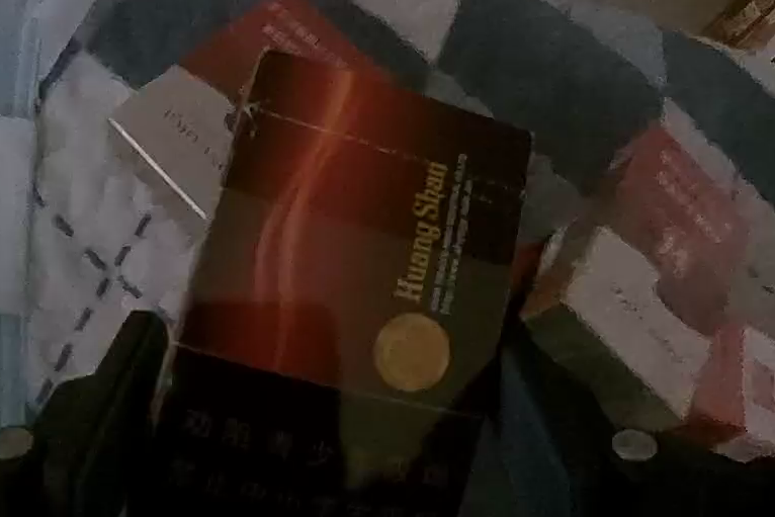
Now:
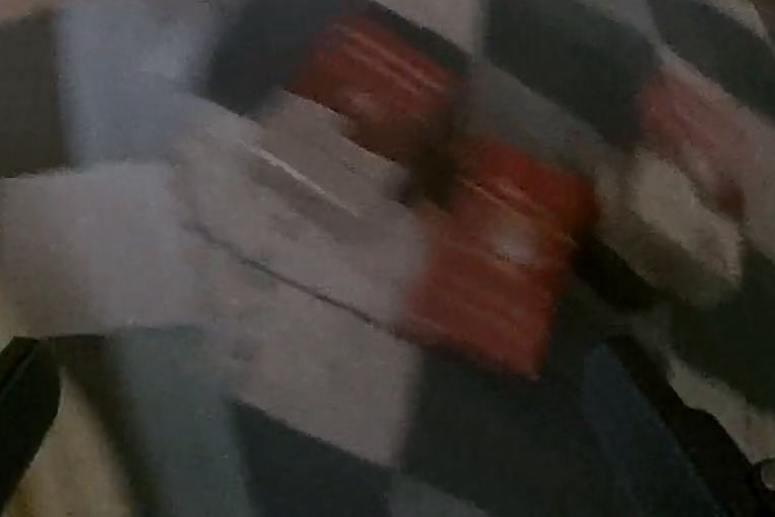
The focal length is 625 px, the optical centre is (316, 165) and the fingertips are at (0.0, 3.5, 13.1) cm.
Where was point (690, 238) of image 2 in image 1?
[639, 346]
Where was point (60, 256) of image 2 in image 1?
out of view
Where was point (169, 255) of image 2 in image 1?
[3, 225]
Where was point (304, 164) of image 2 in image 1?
[167, 152]
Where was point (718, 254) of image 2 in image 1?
[669, 372]
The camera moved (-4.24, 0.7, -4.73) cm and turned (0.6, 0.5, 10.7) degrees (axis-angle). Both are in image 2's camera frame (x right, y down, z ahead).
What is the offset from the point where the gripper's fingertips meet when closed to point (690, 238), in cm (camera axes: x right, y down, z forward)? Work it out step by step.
Match in image 1: (639, 346)
Lens distortion: significant, but it mostly cancels in the depth
Without the rotation = (639, 346) rotated by (-0.6, -0.5, -10.7) degrees = (661, 290)
Parallax in y = 290 - 238 = 52 px
Pixels from centre = 290 - 165 = 125 px
Depth = (focal length * move down - pixels from centre * move ahead) / parallax = (625 * 0.7 - 125 * (-4.73)) / 52 = (437.5 - (-591.25)) / 52 = 1028.75 / 52 = 19.8 cm
Right of the camera: about 13.7 cm
Down from the camera: about 2.7 cm
Offset = (right, down, depth) - fingertips = (13.7, 2.7, 19.8) - (0.0, 3.5, 13.1) = (13.7, -0.8, 6.7) cm
Between the fingers? no
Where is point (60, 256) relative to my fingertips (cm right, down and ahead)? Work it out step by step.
Match in image 1: out of view, so can't triangulate
Depth by eye: about 22.4 cm
Right of the camera: about -9.8 cm
Down from the camera: about 3.5 cm
Offset = (right, down, depth) - fingertips = (-9.8, 3.5, 22.4) - (0.0, 3.5, 13.1) = (-9.8, 0.0, 9.3) cm
Between the fingers? no
